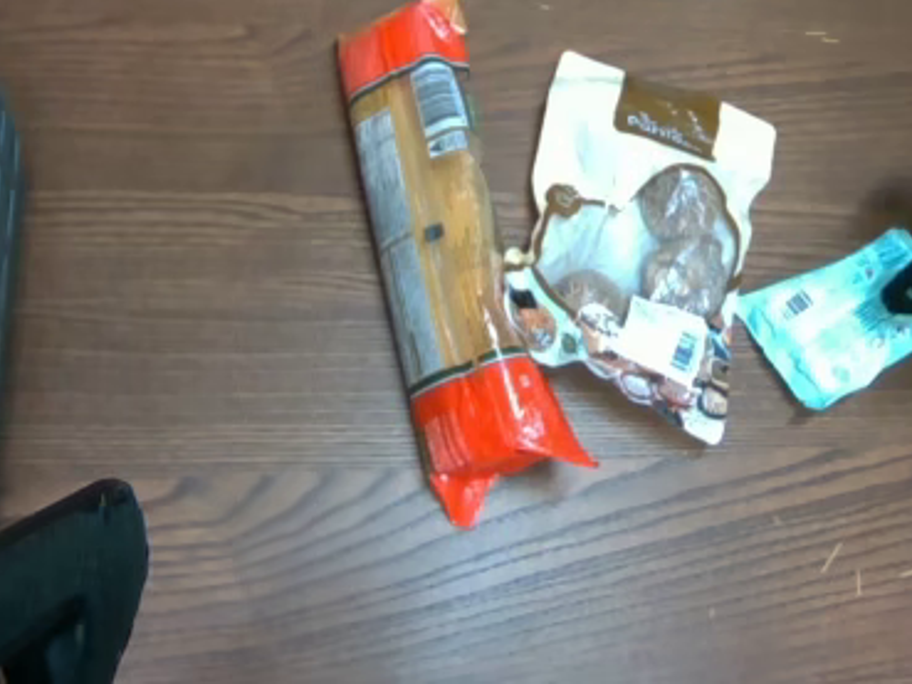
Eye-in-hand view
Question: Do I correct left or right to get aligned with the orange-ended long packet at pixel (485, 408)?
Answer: Left

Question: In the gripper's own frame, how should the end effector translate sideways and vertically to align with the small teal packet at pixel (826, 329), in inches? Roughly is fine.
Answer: 6 in to the right and 7 in down

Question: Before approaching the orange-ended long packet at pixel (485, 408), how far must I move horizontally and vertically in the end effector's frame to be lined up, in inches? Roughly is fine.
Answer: 1 in to the left and 7 in down

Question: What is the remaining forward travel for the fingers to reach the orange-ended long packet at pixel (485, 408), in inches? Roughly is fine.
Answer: 10 in

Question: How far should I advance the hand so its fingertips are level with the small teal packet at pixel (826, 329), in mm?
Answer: 327 mm

